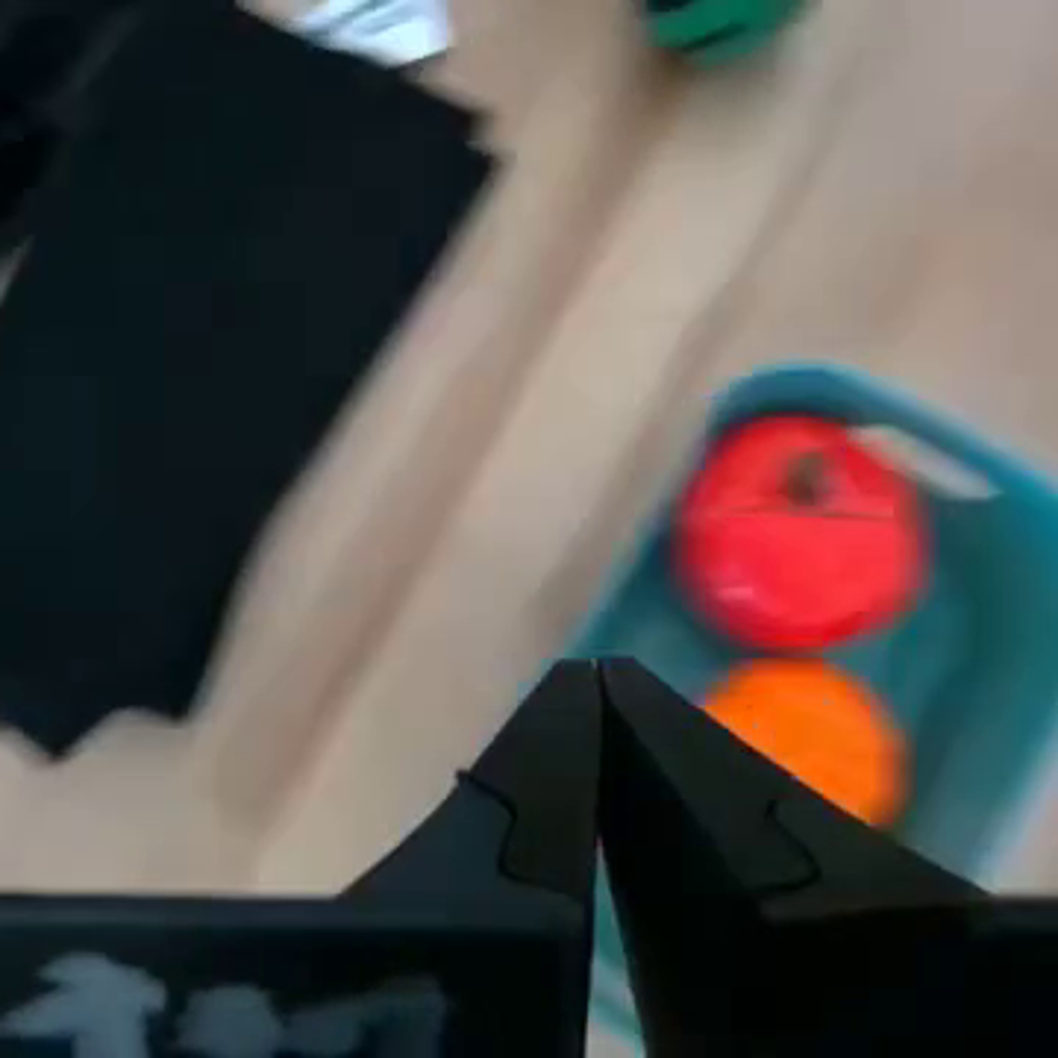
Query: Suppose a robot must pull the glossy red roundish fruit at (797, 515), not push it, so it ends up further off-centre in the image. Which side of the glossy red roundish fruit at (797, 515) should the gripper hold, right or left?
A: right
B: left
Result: A
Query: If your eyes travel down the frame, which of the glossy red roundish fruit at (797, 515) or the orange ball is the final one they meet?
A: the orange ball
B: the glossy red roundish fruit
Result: A
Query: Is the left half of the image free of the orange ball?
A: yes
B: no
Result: A
